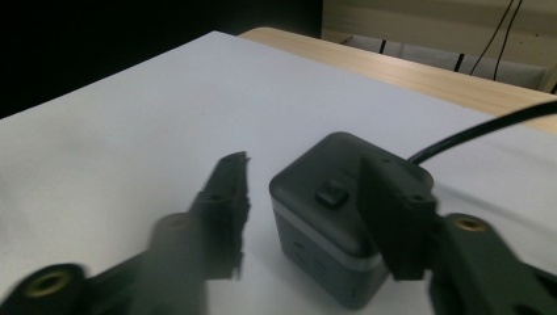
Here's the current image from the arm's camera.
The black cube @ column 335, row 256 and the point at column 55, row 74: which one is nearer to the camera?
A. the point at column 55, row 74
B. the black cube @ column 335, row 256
B

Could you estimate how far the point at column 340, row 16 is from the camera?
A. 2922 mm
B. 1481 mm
B

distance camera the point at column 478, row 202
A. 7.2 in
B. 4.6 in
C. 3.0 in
A

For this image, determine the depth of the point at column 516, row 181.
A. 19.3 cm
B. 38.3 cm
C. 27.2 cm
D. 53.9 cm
A

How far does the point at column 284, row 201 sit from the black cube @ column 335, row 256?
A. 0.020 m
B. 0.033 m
B

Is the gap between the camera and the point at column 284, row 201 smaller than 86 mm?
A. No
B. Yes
A

